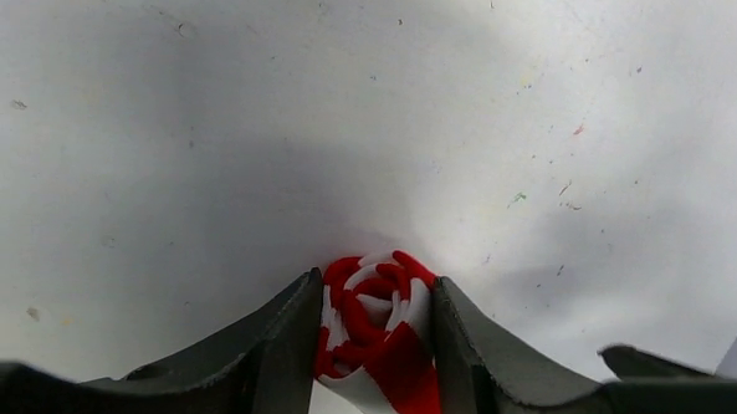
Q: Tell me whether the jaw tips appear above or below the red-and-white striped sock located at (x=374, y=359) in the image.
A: above
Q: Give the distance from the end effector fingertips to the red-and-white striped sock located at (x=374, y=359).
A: 2.4 centimeters
